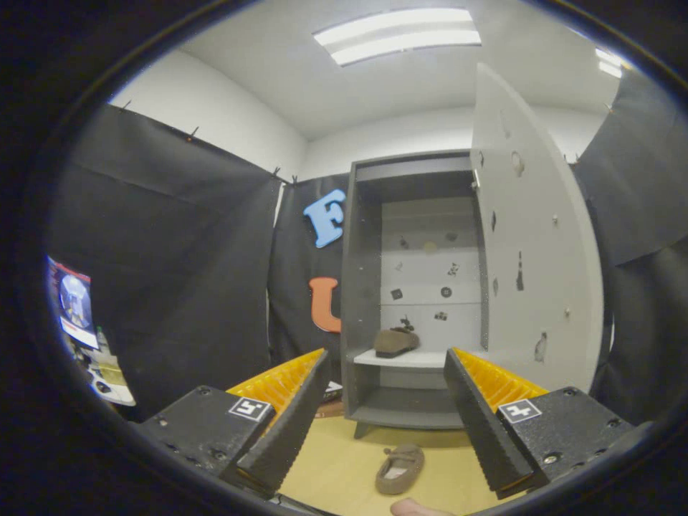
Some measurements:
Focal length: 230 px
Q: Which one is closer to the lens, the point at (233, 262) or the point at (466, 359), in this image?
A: point at (466, 359)
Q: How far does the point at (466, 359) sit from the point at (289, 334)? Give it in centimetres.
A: 117.4
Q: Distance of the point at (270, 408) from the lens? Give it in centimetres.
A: 7.2
